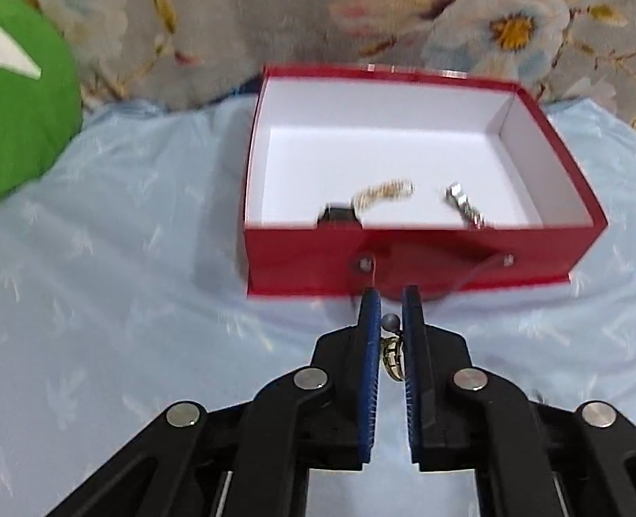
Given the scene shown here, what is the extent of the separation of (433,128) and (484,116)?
0.071 meters

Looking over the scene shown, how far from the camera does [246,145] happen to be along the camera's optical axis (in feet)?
1.596

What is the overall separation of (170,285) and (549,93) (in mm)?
622

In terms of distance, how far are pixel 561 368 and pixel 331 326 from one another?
20.5 cm

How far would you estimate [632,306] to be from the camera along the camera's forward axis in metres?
0.356

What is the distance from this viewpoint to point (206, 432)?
0.074m

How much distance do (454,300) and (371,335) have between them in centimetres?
29.3

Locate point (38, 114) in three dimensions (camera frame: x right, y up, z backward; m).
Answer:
(-0.387, 0.167, -0.444)

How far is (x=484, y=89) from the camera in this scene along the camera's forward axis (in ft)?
1.510

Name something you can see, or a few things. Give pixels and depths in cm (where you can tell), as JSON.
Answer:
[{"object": "red box", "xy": [553, 272], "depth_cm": 37.4}, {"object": "pearl bracelet", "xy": [384, 194]}, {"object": "gold earring", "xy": [391, 353]}, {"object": "silver watch", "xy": [462, 203], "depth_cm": 43.1}]

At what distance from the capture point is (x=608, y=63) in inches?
19.37

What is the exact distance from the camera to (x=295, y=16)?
0.461 m

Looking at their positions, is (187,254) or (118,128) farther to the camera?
(118,128)

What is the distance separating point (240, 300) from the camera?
36.2cm

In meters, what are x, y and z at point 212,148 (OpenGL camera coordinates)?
(-0.133, 0.129, -0.487)

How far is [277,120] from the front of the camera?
0.498 meters

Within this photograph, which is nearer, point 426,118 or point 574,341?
point 574,341

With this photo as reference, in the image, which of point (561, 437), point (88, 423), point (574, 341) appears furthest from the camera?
point (574, 341)
